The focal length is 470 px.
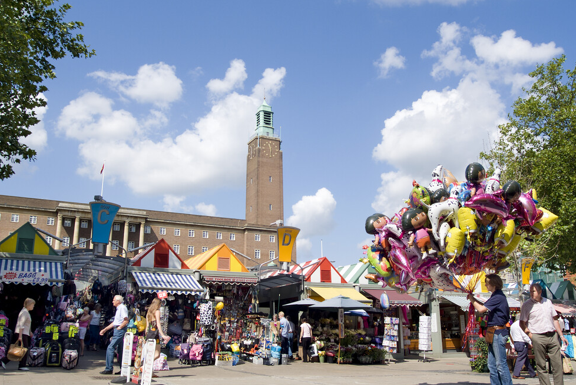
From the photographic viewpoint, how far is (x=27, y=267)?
1561cm

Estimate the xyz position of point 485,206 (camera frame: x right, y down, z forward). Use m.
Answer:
(3.08, 0.22, 7.35)

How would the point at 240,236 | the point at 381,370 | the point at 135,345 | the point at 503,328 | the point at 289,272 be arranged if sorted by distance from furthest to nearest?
the point at 240,236 → the point at 289,272 → the point at 381,370 → the point at 135,345 → the point at 503,328

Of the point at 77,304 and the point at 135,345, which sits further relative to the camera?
the point at 77,304

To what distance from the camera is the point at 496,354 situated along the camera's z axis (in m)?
7.07

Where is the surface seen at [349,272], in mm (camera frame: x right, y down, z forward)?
(3063, 3991, 23600)

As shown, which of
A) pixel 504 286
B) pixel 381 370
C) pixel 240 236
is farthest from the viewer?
pixel 240 236

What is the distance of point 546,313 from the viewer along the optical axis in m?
7.54

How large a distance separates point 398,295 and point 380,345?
10.5ft

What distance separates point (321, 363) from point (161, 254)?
7.22m

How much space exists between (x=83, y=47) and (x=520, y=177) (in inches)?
781

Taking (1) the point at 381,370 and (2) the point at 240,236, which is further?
(2) the point at 240,236

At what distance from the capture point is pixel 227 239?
248 ft

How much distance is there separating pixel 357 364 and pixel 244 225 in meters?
60.4

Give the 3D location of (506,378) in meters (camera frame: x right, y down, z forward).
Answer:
(3.27, 2.77, 7.09)

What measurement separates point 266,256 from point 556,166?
56.6 meters

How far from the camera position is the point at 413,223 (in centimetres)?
743

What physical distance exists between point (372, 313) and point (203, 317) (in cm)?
914

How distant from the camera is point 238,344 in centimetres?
1616

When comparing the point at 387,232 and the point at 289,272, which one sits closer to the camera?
the point at 387,232

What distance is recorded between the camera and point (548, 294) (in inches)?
1174

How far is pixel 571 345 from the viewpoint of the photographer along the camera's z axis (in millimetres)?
19620

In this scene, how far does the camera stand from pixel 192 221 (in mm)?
74504
